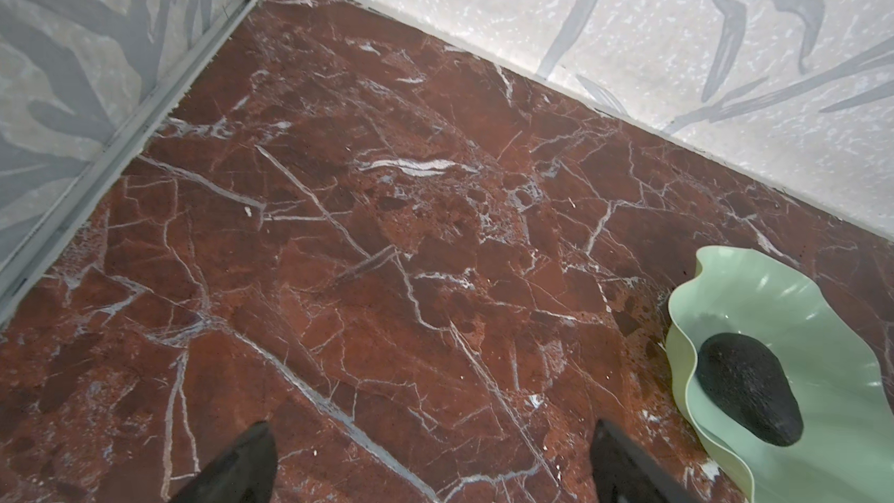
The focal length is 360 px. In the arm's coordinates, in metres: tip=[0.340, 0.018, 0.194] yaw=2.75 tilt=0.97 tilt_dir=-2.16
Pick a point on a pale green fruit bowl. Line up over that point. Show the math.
Pale green fruit bowl: pixel (826, 489)
Where the gripper would land: (358, 439)
Error right in the image ~ 0.381 m
Error up in the image ~ -0.039 m
Image right, in the arm's axes = (cos(yaw), sin(yaw)) = (cos(2.75), sin(2.75)) = (-0.924, 0.382)
Image up, in the arm's axes = (-sin(yaw), cos(yaw)) = (-0.382, -0.924)
Move = error right * image right + error up * image up = 0.381 * (-0.924, 0.382) + (-0.039) * (-0.382, -0.924) = (-0.337, 0.182) m
Target = tip + move = (0.340, 0.018) + (-0.337, 0.182) = (0.003, 0.200) m
Distance to move = sqrt((-0.337)**2 + 0.182**2) = 0.383 m
Lined up before the move (within 0.02 m)? 0.383 >= 0.02, so no
